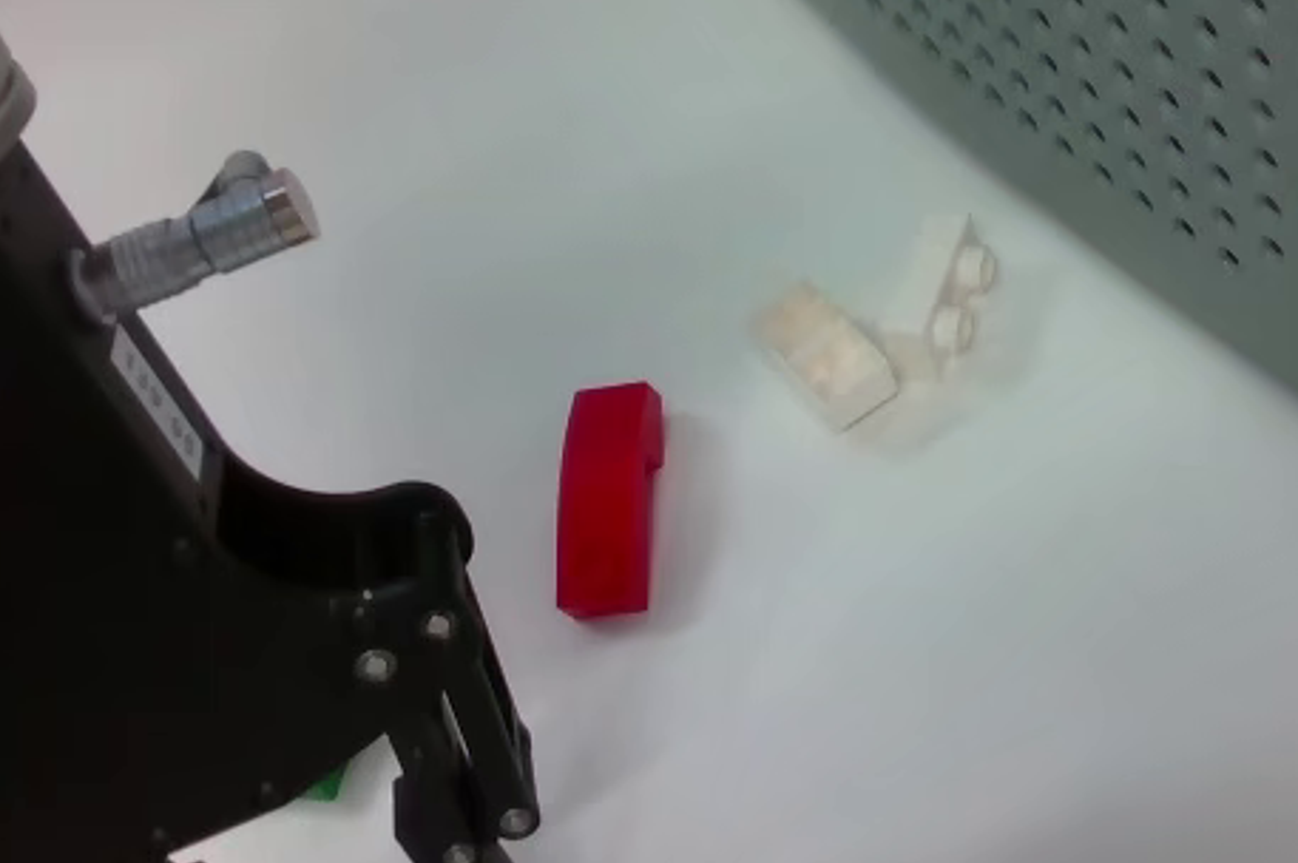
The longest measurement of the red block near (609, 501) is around 4.7 cm.
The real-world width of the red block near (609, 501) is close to 1.7 cm.
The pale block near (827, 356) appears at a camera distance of 33.7 cm.
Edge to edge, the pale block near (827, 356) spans 1.7 cm.
